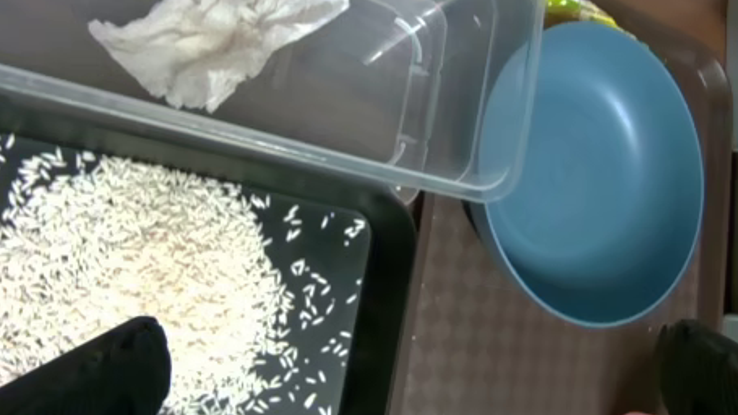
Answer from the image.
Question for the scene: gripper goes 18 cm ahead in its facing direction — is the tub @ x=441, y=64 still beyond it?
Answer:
yes
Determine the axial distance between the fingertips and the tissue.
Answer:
19.6 cm
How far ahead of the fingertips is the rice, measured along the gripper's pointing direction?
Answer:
13.6 cm
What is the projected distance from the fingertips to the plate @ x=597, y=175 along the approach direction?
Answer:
29.1 cm
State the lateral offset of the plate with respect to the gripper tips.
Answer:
right by 14.3 cm
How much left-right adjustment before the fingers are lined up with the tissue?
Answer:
left by 9.8 cm
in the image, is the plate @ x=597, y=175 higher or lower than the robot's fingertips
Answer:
higher
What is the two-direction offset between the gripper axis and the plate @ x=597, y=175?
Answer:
right by 14.3 cm, then down by 11.7 cm
